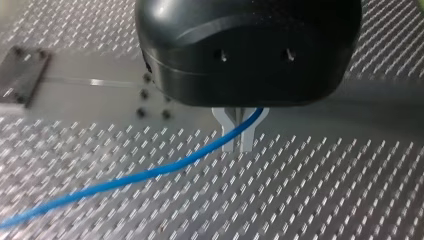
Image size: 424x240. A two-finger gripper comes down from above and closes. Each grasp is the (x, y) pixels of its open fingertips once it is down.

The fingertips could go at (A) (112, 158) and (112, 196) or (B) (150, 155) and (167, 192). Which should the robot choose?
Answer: B

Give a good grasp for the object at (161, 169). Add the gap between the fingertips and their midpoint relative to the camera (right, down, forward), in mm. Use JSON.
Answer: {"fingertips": [[158, 159], [166, 185]], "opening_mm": 32, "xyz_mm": [-56, 46, 323]}

